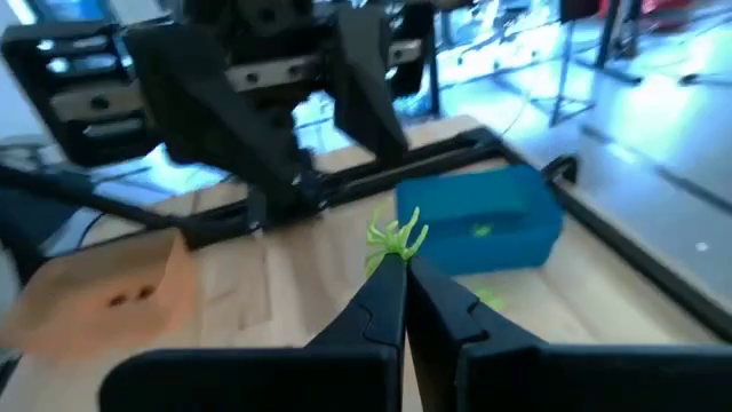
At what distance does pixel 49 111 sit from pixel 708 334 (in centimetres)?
50.9

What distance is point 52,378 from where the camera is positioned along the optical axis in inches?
16.73

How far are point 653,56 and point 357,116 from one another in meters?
3.712

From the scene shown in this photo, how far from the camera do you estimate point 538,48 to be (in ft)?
10.540

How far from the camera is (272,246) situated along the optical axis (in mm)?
549

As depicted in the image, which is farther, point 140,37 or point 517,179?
point 517,179

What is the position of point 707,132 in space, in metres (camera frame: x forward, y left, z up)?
(2.042, -1.854, 0.409)

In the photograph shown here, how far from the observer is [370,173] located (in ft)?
2.094

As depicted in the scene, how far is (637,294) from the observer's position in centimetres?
39.2

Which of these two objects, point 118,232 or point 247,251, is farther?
point 118,232

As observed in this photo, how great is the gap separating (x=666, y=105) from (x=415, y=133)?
7.974ft

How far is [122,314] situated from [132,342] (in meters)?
0.053

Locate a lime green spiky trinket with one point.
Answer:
[396,237]

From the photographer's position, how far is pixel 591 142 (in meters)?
2.146

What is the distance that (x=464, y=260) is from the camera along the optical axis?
0.432m

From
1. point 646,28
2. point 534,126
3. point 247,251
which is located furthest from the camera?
point 646,28

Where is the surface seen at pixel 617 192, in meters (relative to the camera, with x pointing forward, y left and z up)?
(1.776, -1.174, 0.063)

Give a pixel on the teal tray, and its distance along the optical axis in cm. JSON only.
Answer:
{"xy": [484, 218], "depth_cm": 52.2}

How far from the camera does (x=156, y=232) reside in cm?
51.0
